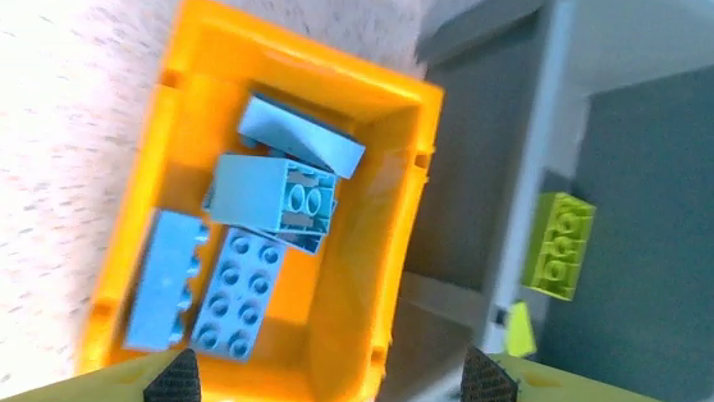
Operator: Which horizontal direction does the lime green lego at 562,228 take toward the light blue lego at 250,260 in this image, right or left?
[A] left [B] right
Robot: A
Operator: Picture the gripper moving 90 mm forward the way it points: would its fingertips end up short of the lime green lego at 562,228?
[A] Yes [B] No
Robot: A
